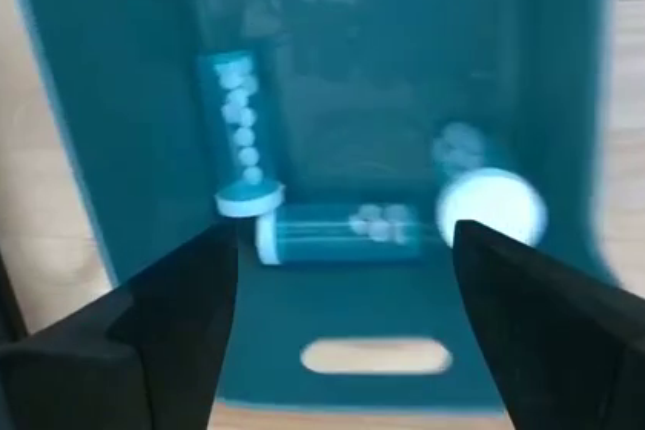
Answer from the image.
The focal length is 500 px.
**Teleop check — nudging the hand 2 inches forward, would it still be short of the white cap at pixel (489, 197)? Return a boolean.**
False

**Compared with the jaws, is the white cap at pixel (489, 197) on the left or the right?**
Going by the photo, right.

